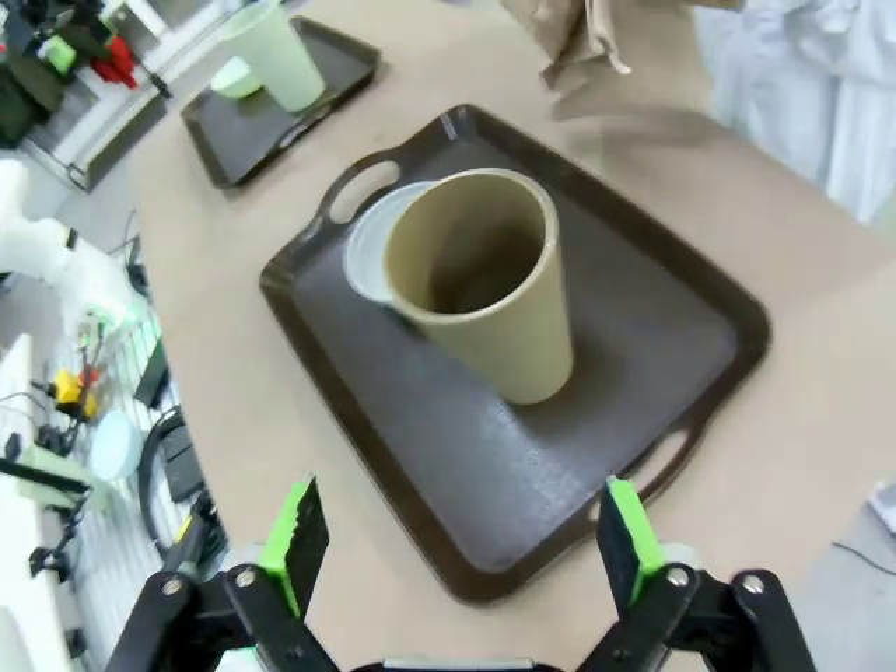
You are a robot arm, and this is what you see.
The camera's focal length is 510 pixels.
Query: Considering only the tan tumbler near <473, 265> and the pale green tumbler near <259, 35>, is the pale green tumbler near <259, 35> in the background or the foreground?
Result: the background
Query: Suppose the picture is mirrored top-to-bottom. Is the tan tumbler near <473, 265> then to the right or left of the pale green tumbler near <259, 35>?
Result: right
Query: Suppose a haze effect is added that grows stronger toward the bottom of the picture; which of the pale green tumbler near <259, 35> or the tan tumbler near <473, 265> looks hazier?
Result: the tan tumbler
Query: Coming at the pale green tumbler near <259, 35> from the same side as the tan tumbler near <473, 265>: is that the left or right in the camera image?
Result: right
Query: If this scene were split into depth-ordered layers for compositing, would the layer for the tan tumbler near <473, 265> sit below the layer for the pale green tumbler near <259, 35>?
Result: no
